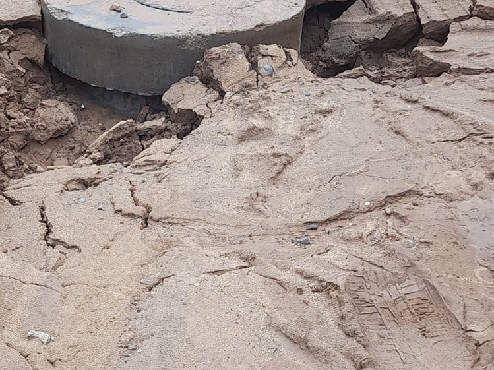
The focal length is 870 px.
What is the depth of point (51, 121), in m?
4.68
